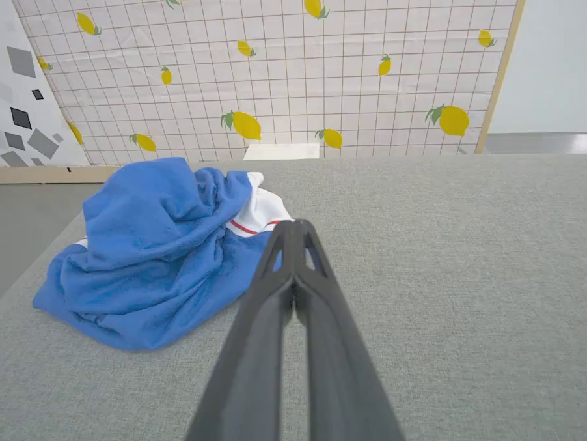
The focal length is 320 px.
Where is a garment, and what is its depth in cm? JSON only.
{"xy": [159, 268], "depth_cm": 25.8}
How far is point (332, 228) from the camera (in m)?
0.321
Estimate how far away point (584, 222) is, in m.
0.293
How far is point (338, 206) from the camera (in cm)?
35.0
